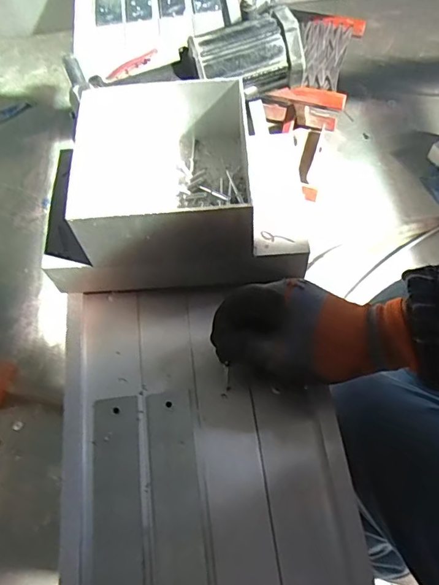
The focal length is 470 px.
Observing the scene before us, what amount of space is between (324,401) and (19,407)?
32.84 inches

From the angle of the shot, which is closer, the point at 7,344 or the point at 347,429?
the point at 347,429

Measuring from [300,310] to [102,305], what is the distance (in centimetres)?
22.0

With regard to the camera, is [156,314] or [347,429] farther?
[156,314]

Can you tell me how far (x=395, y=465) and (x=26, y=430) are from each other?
861 mm

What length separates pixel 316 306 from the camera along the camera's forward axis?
14.25 inches

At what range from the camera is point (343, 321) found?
0.357 m

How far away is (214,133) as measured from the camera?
0.495 m

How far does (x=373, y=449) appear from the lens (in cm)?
41.7

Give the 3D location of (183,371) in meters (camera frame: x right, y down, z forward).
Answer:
(-0.034, 0.075, 0.445)

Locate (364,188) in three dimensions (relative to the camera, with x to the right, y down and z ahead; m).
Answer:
(0.388, -0.278, 1.255)

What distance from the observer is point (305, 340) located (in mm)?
360

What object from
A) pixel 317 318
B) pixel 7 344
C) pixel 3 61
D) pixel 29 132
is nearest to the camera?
pixel 317 318

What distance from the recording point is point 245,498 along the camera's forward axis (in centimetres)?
39.5

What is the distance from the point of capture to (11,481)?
984 millimetres

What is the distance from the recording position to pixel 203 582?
370mm

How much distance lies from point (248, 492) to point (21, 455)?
77.8 centimetres

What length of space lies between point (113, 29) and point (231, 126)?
351 mm

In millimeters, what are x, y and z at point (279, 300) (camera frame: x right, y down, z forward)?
(48, 7, 374)

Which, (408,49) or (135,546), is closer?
(135,546)

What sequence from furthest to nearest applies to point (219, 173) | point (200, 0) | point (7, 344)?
point (7, 344) > point (200, 0) > point (219, 173)

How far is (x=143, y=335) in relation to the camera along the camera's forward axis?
1.539ft

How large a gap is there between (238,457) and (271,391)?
0.066 metres
